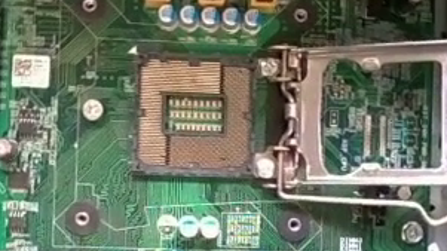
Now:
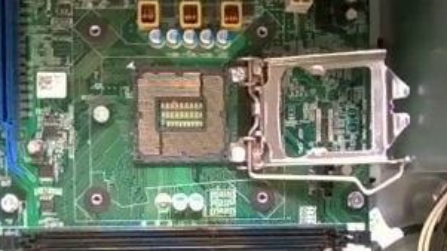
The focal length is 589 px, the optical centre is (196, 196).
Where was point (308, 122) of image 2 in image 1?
[354, 131]
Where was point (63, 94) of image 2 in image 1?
[45, 83]
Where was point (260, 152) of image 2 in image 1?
[294, 166]
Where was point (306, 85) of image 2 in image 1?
[354, 84]
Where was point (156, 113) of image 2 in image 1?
[163, 112]
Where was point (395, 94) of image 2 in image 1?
out of view
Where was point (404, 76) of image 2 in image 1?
out of view
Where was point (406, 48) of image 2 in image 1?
out of view
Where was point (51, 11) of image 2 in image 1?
out of view
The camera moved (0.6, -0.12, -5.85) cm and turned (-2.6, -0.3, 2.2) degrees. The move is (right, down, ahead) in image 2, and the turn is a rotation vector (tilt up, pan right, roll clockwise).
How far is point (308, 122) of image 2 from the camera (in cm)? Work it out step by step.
Same point in image 1: (354, 131)
Lens distortion: small
Corrected for the turn = (354, 131) rotated by (2.6, 0.3, -2.2) degrees = (355, 98)
Parallax in x = 355 - 308 = 47 px
Pixels from centre = 355 - 196 = 159 px
Depth = (focal length × move right - pixels from centre × move ahead) / parallax = (589 × 0.6 - 159 × (-5.85)) / 47 = (353.4 - (-930.15)) / 47 = 1283.55 / 47 = 27.3 cm
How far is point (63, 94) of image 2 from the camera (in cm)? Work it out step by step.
Same point in image 1: (45, 83)
Lens distortion: small
Corrected for the turn = (45, 83) rotated by (2.6, 0.3, -2.2) degrees = (42, 61)
Parallax in y = 61 - 94 = -33 px
Pixels from centre = 61 - 196 = -135 px
Depth = (focal length × move down - pixels from centre × move ahead) / parallax = (589 × (-0.12) - (-135) × (-5.85)) / (-33) = (-70.68 - 789.75) / (-33) = -860.43 / (-33) = 26.1 cm
